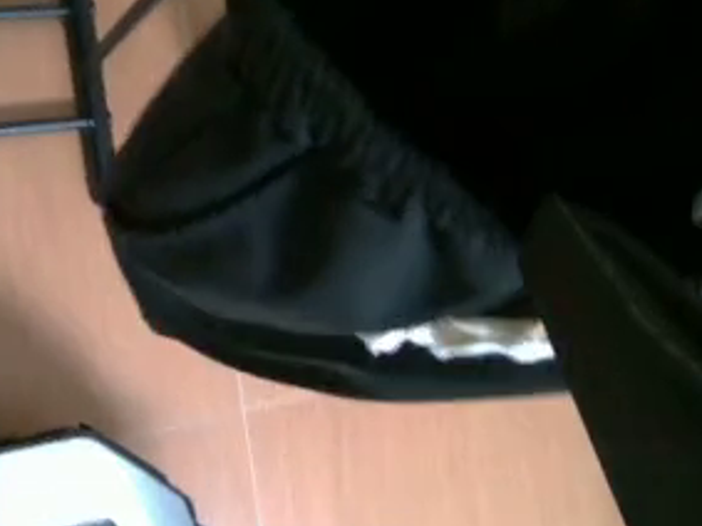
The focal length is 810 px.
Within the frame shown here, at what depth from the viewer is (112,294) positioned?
114.1 centimetres

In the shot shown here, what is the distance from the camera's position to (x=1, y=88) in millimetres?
1075

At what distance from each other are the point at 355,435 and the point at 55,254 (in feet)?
1.872

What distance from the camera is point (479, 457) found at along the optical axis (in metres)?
1.483

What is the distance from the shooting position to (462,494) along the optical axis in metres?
1.456

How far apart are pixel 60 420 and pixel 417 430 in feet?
2.006

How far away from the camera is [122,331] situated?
114.4 centimetres

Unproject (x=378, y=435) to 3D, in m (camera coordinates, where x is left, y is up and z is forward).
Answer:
(-0.040, -0.284, 1.372)

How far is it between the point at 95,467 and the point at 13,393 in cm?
25.5

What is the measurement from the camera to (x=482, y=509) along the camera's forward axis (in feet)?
4.846

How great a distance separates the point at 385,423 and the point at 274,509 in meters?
0.243

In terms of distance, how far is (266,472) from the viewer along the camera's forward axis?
4.118ft

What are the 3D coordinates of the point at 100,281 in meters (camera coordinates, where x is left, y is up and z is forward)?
(0.360, -0.027, 1.132)

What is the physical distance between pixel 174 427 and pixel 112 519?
0.924 ft

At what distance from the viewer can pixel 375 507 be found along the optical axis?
1359 mm

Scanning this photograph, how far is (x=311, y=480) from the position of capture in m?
1.298

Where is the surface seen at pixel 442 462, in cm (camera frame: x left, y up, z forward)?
(-14.9, -34.0, 143.9)
